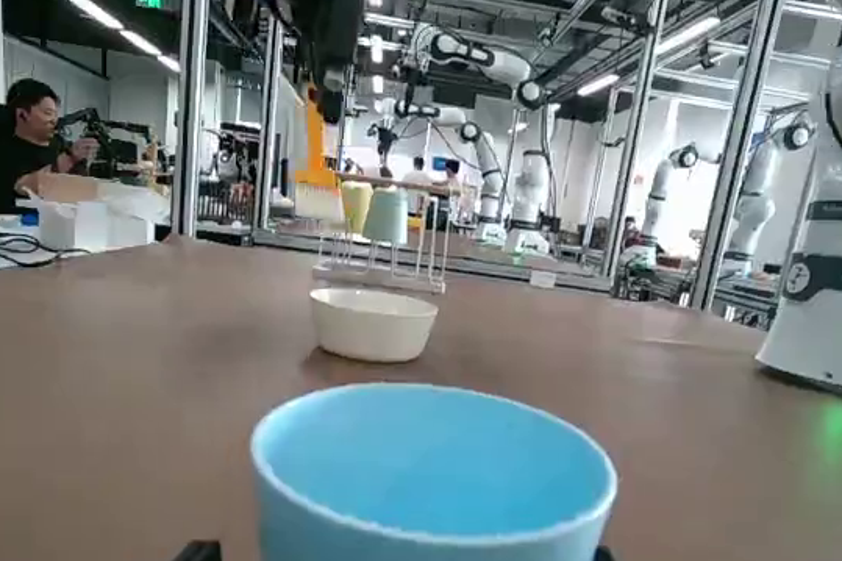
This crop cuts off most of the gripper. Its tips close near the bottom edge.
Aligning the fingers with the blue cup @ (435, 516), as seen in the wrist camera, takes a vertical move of 0.006 metres up.
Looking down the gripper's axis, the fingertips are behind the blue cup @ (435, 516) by 0.007 metres.
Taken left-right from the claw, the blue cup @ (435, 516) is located 0.008 metres right.
